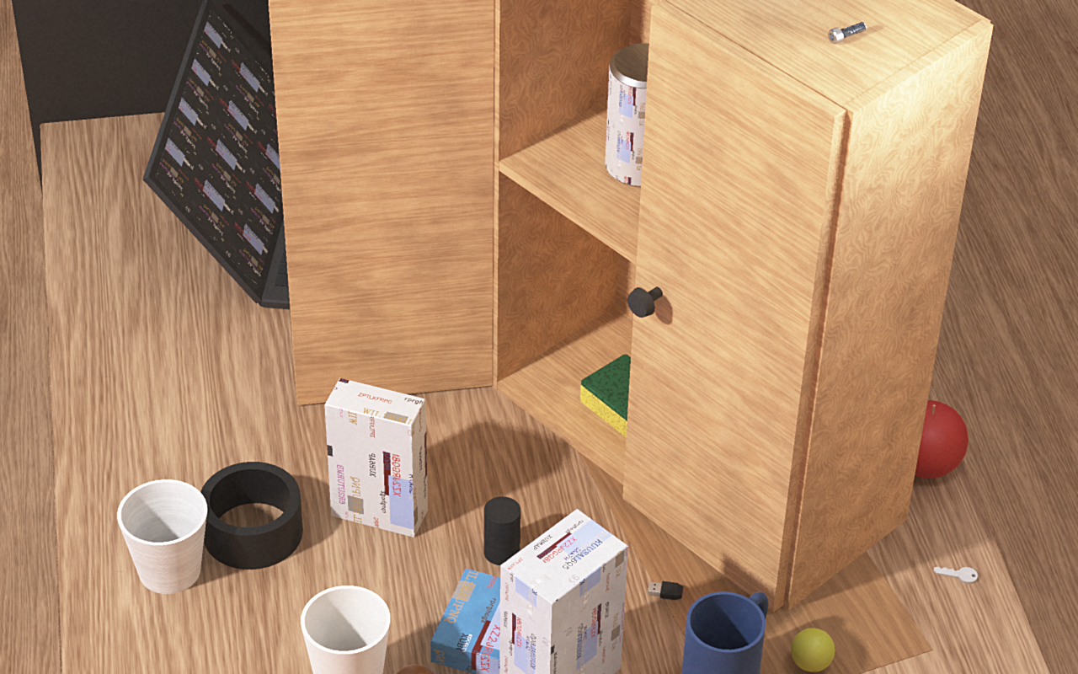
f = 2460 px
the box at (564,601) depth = 2.10 meters
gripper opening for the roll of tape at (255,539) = 0.09 meters
